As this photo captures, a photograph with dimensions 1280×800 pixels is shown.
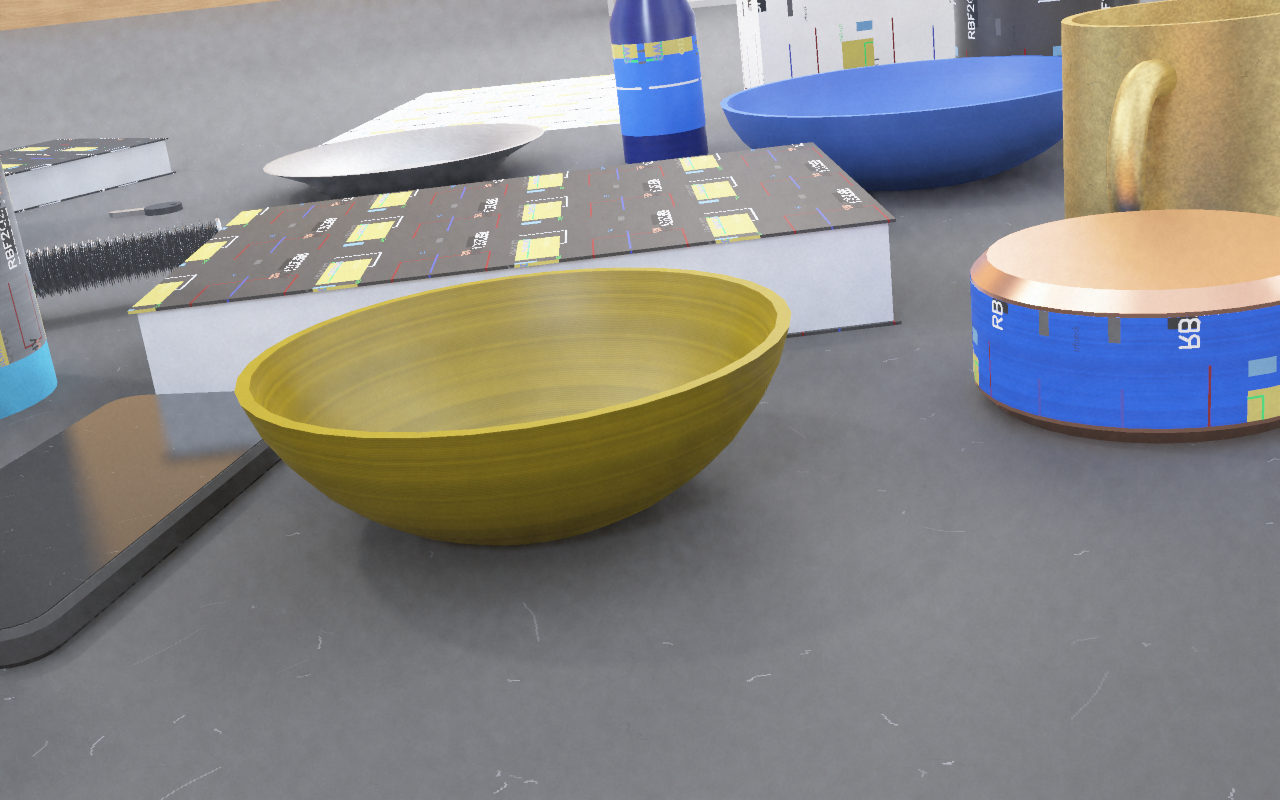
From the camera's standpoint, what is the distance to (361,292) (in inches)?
16.22

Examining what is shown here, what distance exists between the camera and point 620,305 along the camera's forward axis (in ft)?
1.194

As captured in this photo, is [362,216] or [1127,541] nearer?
[1127,541]

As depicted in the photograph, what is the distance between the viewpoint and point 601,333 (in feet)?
1.196

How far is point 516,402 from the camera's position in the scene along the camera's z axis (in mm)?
361

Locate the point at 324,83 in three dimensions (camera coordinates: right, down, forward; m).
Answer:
(-0.313, -0.314, 1.416)

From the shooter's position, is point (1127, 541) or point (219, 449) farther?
point (219, 449)

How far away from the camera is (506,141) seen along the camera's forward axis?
2.594 feet

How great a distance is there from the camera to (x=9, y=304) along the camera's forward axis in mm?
434

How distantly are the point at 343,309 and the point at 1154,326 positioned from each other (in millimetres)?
225

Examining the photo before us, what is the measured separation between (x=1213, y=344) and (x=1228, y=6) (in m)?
0.202

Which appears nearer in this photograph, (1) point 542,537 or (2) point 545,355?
(1) point 542,537

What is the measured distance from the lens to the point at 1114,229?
356 millimetres

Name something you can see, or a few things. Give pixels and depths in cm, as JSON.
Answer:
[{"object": "bolt", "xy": [114, 259], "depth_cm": 54.6}, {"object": "mug", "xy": [1191, 112], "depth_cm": 40.1}]

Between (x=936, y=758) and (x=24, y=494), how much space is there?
0.766 ft

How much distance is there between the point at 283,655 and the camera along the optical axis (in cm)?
26.5

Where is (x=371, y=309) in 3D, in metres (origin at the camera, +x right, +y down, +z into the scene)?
(-0.067, -0.023, 0.355)

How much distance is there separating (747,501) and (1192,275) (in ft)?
0.356
